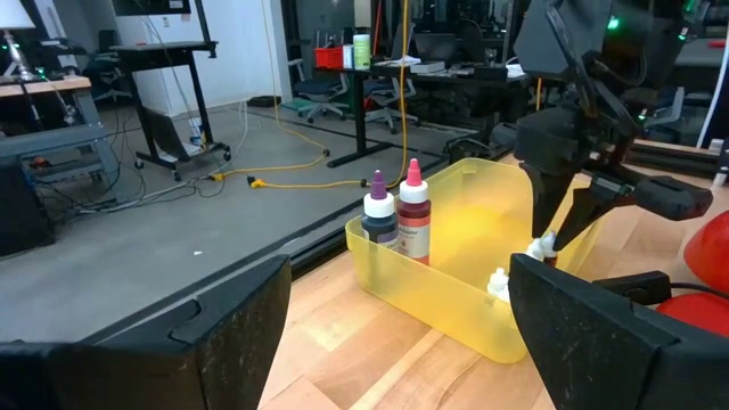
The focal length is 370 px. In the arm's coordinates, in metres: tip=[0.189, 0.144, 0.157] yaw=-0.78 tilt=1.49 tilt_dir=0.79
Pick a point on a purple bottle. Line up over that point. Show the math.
Purple bottle: at (379, 211)
Spot straight below the gripper: below the image
Error right in the image ≈ -0.001 m
Error up in the image ≈ 0.211 m
Image right, in the arm's axes = (cos(yaw), sin(yaw)) = (cos(-0.78), sin(-0.78)) = (0.711, -0.703)
Image up, in the arm's axes = (-sin(yaw), cos(yaw)) = (0.703, 0.711)
Move = error right * image right + error up * image up = -0.001 * (0.711, -0.703) + 0.211 * (0.703, 0.711) = (0.148, 0.151) m
Goal = tip + move = (0.189, 0.144) + (0.148, 0.151) = (0.337, 0.295) m
Distance to move = sqrt(0.148^2 + 0.151^2) = 0.211 m
Already lined up (within 0.02 m)? 0.211 >= 0.02, so no
